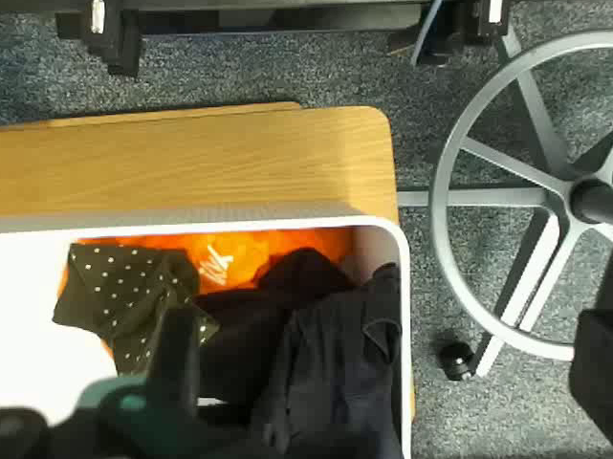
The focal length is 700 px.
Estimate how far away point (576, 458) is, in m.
1.44
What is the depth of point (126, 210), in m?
0.61
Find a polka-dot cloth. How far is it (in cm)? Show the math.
Location: (127, 281)
Edges: (113, 354), (139, 248)
Apparent span = √((139 − 113)² + (354 − 248)²) = 109 px
Actual span ≈ 9.1 cm
Depth = focal length × actual span / apparent span = 700 × 9.1 / 109 = 58.4 cm
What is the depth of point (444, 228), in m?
1.05
